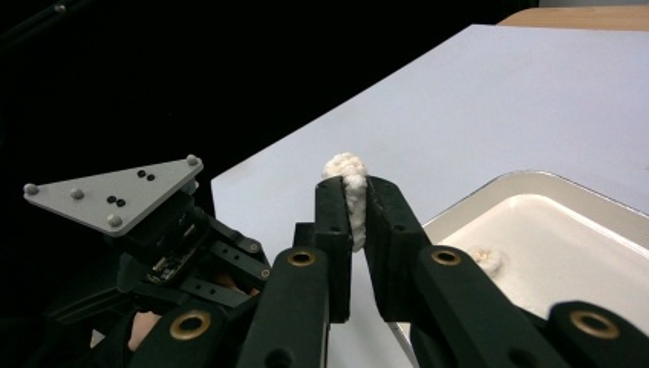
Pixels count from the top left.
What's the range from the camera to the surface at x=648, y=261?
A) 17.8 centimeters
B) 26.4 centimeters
A
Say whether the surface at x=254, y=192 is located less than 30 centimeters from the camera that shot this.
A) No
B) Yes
A
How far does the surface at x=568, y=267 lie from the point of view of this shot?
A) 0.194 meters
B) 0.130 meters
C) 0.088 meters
A
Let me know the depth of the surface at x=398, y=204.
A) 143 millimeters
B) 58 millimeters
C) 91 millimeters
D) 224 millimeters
C
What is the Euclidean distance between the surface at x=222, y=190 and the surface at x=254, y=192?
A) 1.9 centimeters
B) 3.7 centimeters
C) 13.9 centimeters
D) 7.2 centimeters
D
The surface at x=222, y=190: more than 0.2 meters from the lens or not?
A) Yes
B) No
A
